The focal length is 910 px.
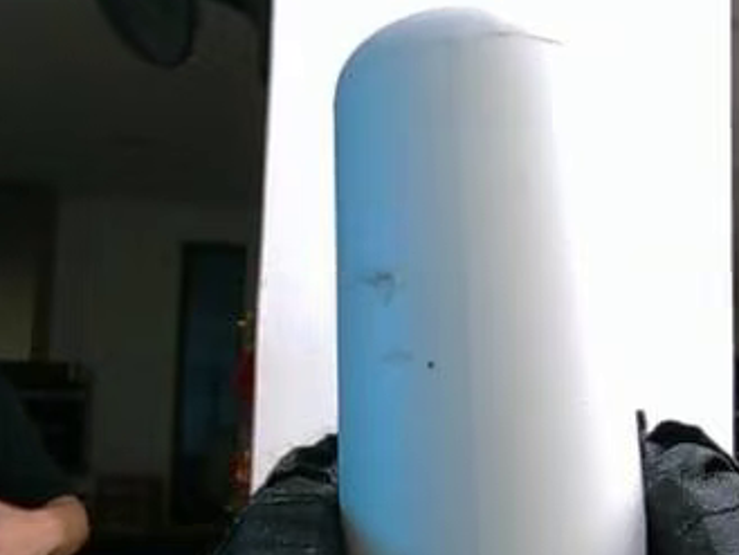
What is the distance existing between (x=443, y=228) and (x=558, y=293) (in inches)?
0.45

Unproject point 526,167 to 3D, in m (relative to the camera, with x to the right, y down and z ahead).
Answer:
(0.014, -0.010, 0.081)

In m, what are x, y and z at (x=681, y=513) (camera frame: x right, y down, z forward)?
(0.026, 0.020, 0.074)

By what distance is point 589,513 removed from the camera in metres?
0.072

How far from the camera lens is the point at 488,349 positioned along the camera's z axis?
0.250 feet

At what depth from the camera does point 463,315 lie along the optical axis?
7.7 cm

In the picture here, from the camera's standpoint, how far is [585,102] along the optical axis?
8.6 centimetres

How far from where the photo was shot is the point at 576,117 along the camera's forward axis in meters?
0.084

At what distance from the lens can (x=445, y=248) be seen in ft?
0.260

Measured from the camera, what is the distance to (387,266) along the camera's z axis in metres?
0.080

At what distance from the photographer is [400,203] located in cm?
8.1

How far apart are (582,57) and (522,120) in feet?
0.037

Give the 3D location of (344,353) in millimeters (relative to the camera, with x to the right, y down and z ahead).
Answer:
(-2, 7, 83)

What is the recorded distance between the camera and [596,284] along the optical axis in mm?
81

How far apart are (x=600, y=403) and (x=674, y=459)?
0.048ft

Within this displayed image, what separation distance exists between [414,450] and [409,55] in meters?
0.036
